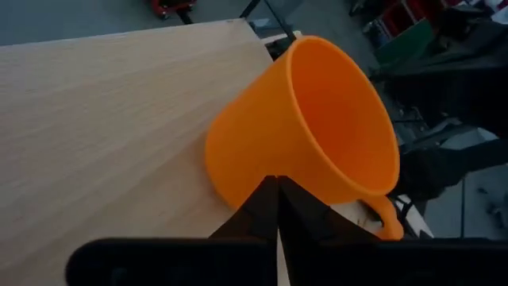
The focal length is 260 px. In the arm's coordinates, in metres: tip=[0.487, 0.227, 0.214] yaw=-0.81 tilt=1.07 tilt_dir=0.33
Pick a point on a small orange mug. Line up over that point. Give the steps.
Small orange mug: at (286, 141)
Spot straight below the gripper: (205, 225)
Offset right in the picture ≈ 0.000 m
Offset up in the picture ≈ 0.022 m
Picture right, in the arm's axes = (cos(yaw), sin(yaw)) = (cos(-0.81), sin(-0.81)) = (0.689, -0.724)
Picture up, in the arm's axes = (-sin(yaw), cos(yaw)) = (0.724, 0.689)
Move = offset right × picture right + offset up × picture up = 0.000 × (0.689, -0.724) + 0.022 × (0.724, 0.689) = (0.016, 0.015) m
New position = tip + move = (0.487, 0.227) + (0.016, 0.015) = (0.503, 0.242) m
Length of the move = √(0.016² + 0.015²) = 0.022 m
Lined up before moving (within 0.02 m)? 0.022 ≥ 0.02, so no
